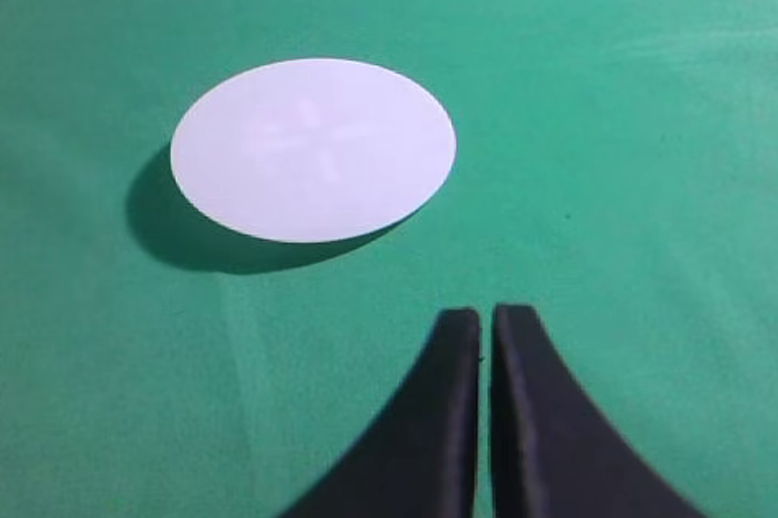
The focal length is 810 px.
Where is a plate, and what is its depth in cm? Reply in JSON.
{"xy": [312, 149], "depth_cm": 34.3}
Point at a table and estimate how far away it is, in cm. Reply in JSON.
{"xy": [639, 284], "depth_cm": 28.4}
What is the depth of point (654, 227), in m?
0.304
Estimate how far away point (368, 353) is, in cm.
27.1
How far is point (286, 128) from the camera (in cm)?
35.3
